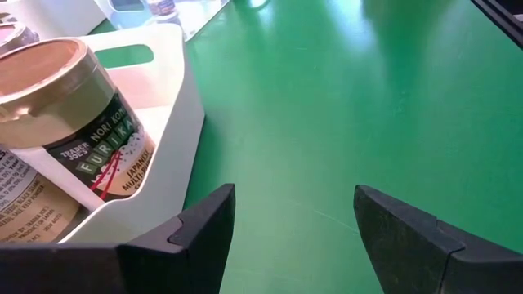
Getting the TCP in line with the tan cap at pixel (57, 86) takes nine centimetres to the left and four centimetres up.
